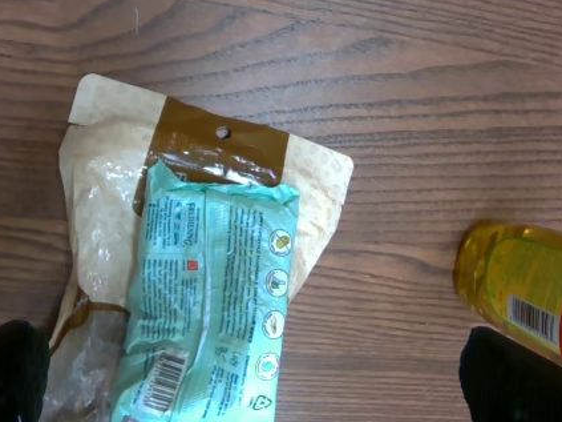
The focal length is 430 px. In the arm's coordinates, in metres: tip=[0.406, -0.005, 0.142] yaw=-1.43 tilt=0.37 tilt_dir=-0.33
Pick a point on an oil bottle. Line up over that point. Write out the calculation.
Oil bottle: pixel (560, 308)
Where the gripper would land: (205, 239)
Gap right in the picture ≈ 0.166 m
Gap up in the picture ≈ -0.034 m
Picture right, in the arm's axes = (cos(yaw), sin(yaw)) = (cos(-1.43), sin(-1.43)) = (0.140, -0.990)
Picture up, in the arm's axes = (-sin(yaw), cos(yaw)) = (0.990, 0.140)
Move = gap right * picture right + gap up * picture up = 0.166 * (0.140, -0.990) + (-0.034) * (0.990, 0.140) = (-0.010, -0.169) m
Target = tip + move = (0.406, -0.005) + (-0.010, -0.169) = (0.396, -0.174) m
Distance to move = sqrt((-0.010)^2 + (-0.169)^2) = 0.169 m
Lined up before moving (within 0.02 m)? 0.169 >= 0.02, so no
